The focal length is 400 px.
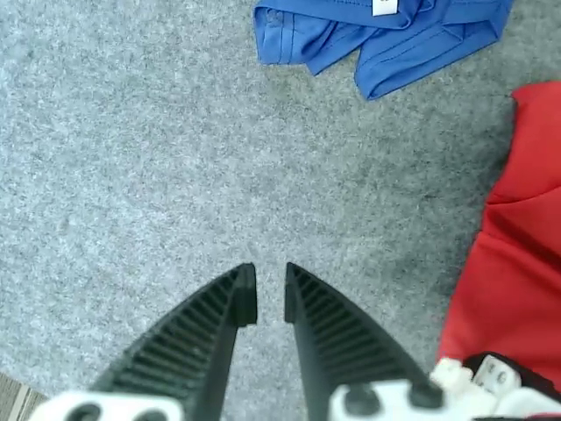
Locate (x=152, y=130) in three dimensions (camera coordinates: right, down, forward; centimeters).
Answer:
(-6.7, -4.4, 22.4)

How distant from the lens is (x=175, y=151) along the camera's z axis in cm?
22.5

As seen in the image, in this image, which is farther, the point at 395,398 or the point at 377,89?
the point at 377,89

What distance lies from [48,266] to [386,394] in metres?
0.217

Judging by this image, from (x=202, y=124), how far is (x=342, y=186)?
87mm

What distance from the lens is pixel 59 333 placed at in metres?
0.231

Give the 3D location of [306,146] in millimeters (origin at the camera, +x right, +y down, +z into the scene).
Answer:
(19, -35, 226)

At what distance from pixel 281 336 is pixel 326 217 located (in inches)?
2.94

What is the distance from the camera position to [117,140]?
22.6 centimetres

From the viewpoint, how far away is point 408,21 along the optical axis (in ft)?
0.668

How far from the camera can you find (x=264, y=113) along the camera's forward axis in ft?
0.729

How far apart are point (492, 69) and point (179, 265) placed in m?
0.204

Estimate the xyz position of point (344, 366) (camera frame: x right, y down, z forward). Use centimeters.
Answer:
(1.6, 3.5, 8.8)

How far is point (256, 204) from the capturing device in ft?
0.752

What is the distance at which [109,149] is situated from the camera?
22.7 cm

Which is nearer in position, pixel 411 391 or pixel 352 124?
pixel 411 391

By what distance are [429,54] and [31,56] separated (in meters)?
0.214

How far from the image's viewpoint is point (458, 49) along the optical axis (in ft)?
0.697

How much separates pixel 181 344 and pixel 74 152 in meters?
0.175

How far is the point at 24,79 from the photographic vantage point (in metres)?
0.220
